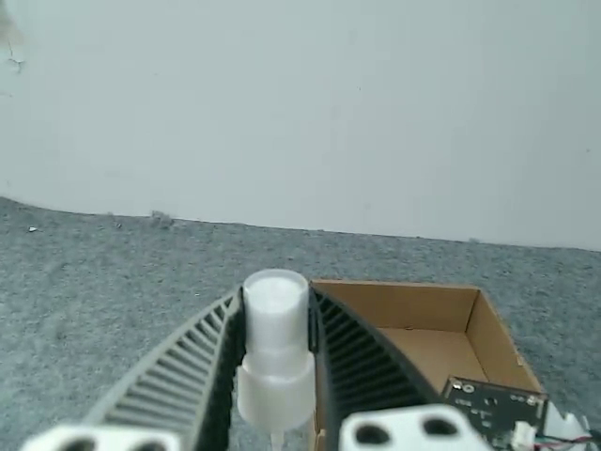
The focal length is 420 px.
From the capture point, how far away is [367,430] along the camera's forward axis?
2.86 inches

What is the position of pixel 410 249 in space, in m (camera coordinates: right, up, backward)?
(0.143, -0.024, -0.546)

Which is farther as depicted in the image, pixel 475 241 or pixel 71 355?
pixel 475 241

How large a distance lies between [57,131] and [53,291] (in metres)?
0.237

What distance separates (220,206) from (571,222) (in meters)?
0.468

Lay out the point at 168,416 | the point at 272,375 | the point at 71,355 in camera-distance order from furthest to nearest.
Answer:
the point at 71,355, the point at 272,375, the point at 168,416

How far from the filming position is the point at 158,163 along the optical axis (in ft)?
1.907

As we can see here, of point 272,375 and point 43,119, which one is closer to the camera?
point 272,375

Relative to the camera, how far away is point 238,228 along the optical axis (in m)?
0.579

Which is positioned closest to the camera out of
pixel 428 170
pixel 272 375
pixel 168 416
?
pixel 168 416

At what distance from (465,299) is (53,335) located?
39.4 cm

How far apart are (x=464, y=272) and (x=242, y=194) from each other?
308 millimetres

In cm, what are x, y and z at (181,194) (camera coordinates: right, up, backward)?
(-16.7, 5.2, -59.6)

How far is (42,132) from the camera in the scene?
0.572 meters

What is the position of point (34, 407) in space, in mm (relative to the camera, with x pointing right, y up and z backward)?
(-209, -139, -333)

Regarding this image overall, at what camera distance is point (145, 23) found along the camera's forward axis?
0.475 m

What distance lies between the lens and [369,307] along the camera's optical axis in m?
0.428

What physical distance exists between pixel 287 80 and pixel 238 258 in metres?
0.221

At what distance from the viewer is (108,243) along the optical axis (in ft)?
1.738

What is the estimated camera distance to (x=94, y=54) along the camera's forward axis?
19.71 inches

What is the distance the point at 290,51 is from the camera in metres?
0.478

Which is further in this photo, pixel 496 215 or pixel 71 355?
pixel 496 215

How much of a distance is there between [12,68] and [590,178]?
0.718 metres
